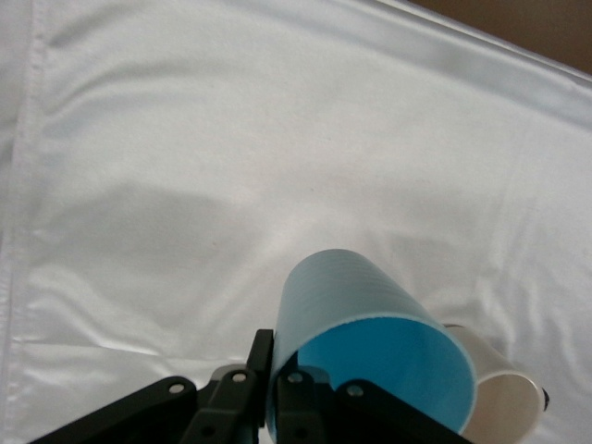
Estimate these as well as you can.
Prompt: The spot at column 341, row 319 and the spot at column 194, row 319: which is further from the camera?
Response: The spot at column 194, row 319, by depth.

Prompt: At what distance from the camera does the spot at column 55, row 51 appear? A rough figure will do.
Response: About 27 cm.

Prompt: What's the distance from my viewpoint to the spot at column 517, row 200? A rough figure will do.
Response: Somewhere near 36 cm.

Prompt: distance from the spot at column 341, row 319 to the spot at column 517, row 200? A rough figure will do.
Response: They're about 32 cm apart.

